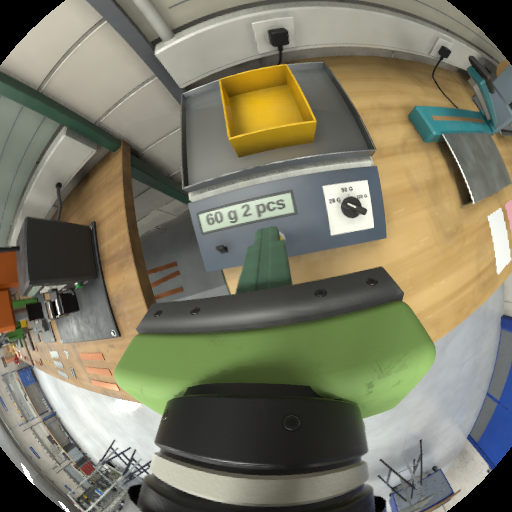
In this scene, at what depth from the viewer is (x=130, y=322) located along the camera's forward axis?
37.1cm

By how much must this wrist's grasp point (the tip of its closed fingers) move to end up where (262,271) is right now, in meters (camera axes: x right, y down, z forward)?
(-0.009, 0.026, -0.073)

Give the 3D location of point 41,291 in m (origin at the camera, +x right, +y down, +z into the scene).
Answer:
(-0.510, 0.084, 0.244)

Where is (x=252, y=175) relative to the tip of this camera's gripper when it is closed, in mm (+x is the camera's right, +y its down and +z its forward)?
(-18, -100, 76)

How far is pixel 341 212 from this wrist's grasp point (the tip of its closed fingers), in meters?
0.141

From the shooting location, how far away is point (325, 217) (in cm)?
26.3

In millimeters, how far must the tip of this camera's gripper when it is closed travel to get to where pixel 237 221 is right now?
107

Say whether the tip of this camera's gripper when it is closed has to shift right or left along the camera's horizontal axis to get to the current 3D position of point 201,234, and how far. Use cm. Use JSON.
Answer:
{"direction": "left", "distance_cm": 9.8}

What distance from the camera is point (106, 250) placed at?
387 mm

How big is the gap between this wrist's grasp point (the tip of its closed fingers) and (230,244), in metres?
0.118

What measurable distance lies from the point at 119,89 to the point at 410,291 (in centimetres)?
74.5

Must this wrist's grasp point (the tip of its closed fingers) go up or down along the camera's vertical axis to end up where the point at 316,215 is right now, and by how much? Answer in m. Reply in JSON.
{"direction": "up", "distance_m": 0.042}

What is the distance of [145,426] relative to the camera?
1436 mm

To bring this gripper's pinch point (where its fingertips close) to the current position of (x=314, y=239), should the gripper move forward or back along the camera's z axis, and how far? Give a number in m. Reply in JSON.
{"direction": "forward", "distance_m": 0.089}

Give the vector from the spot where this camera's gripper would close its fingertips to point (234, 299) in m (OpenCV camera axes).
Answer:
(-0.021, 0.034, -0.108)

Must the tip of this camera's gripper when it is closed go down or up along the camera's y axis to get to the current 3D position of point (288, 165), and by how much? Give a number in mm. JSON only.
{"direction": "up", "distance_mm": 105}

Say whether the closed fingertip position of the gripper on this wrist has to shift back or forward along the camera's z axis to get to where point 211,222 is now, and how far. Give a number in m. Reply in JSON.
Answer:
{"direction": "forward", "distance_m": 0.098}

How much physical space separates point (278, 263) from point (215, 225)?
0.191m

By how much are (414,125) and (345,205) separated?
1.069 feet

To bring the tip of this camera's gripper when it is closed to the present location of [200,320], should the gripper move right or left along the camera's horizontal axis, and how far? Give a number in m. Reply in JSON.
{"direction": "left", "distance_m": 0.034}
